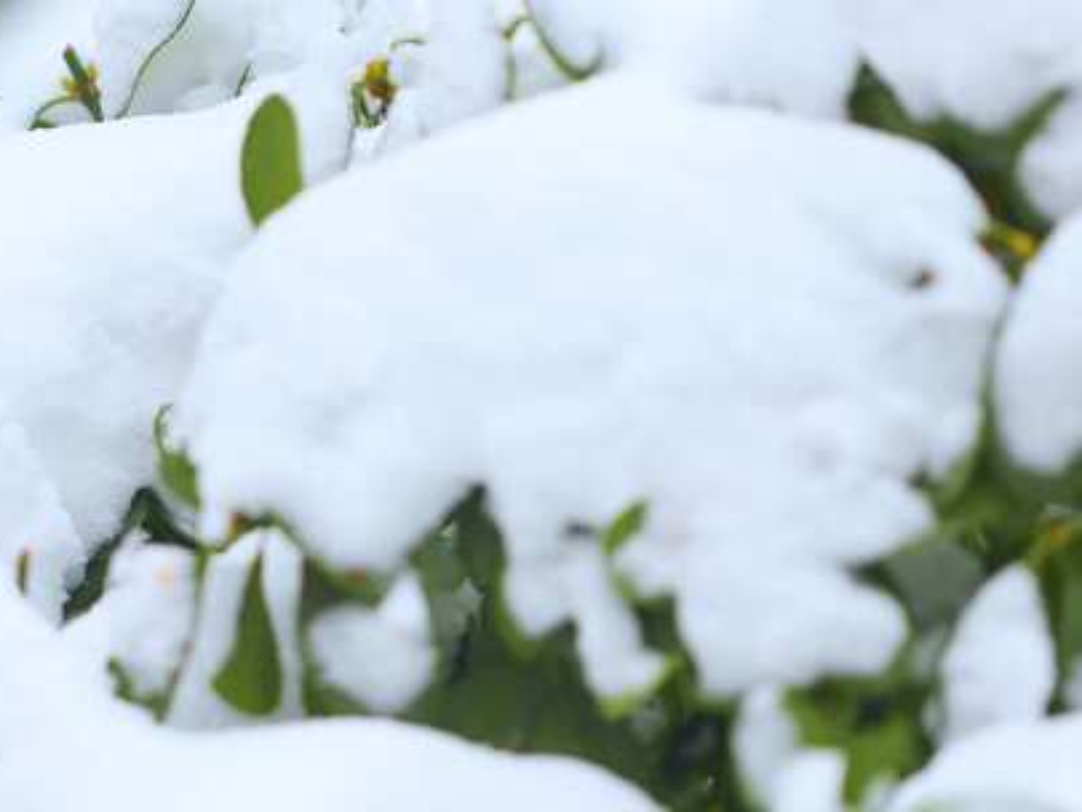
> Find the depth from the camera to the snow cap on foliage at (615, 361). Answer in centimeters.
Roughly 67.1 cm
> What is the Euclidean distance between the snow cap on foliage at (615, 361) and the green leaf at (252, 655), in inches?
Roughly 4.1 in
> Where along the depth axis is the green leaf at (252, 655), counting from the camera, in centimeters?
Roughly 70.8 cm
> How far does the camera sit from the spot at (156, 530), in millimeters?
Roughly 842 mm
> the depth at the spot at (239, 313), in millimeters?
Roughly 710 mm
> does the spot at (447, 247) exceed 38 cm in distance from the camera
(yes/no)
Yes
